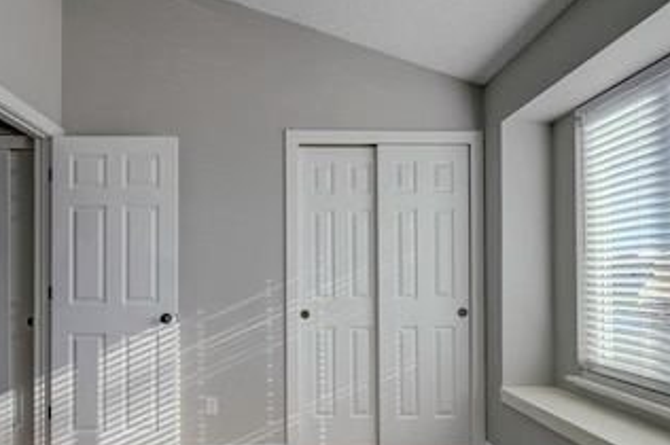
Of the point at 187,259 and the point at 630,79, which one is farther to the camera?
the point at 187,259

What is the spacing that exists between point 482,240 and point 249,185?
1.52m

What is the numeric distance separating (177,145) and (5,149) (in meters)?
1.10

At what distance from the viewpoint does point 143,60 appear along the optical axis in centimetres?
344

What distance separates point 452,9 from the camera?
115 inches

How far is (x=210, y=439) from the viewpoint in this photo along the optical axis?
10.6ft

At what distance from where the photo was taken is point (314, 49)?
3.55m

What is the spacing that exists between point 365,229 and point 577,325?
53.1 inches

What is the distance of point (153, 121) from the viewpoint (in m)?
3.40

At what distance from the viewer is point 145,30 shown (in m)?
3.45

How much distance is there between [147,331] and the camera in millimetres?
3155

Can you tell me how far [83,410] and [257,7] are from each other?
2657 mm

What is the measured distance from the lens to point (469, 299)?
3535 mm

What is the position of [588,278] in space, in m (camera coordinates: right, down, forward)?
(1.32, 0.31, 2.97)

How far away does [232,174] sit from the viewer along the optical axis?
3.43m

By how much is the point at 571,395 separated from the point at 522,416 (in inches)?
10.8

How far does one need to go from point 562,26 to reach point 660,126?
2.11 ft

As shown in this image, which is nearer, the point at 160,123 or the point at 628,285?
the point at 628,285

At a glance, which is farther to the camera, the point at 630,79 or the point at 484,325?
the point at 484,325

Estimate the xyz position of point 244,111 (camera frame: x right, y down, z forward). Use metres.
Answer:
(-0.58, -0.68, 3.48)

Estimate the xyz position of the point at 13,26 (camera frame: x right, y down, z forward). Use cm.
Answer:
(-162, -98, 275)
